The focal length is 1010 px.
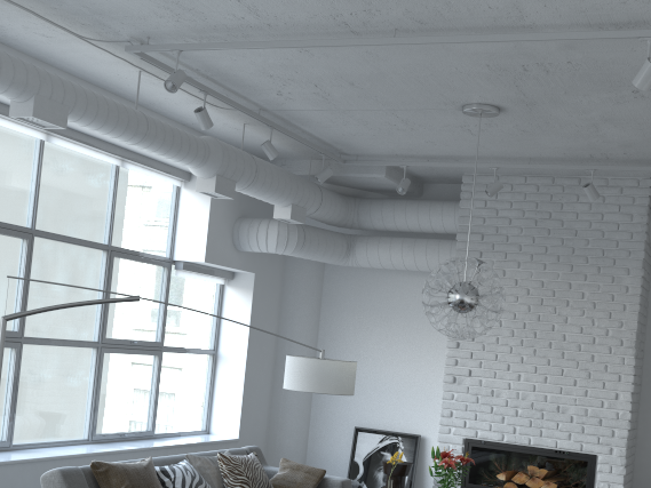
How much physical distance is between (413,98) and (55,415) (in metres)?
20.4

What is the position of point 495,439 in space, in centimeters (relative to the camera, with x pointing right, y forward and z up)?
(150, 880, -172)

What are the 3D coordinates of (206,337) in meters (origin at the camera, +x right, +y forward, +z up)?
(-5.08, 43.24, -4.01)

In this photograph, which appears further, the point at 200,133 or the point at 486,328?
the point at 200,133

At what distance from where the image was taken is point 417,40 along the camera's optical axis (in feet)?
17.4

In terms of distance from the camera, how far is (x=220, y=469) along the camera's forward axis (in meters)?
7.01

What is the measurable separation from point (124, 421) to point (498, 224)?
110 feet

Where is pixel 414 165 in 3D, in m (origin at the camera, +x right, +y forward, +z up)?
(0.76, 8.68, 0.67)

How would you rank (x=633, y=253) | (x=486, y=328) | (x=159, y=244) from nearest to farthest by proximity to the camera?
1. (x=486, y=328)
2. (x=633, y=253)
3. (x=159, y=244)

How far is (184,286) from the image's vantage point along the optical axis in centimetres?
4237

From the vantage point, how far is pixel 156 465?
6.71m

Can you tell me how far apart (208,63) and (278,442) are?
4732 mm

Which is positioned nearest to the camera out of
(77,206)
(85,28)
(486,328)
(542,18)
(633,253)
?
(542,18)

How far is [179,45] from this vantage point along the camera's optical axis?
19.3 ft

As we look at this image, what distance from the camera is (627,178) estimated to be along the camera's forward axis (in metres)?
8.66

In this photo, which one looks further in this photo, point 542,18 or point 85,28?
point 85,28

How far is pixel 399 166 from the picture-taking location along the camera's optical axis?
8749 millimetres

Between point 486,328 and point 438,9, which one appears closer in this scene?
point 438,9

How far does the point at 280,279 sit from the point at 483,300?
392 cm

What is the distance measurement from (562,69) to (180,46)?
216 centimetres

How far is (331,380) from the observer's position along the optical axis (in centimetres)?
588

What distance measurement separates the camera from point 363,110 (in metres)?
7.22

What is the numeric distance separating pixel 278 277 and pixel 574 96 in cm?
445
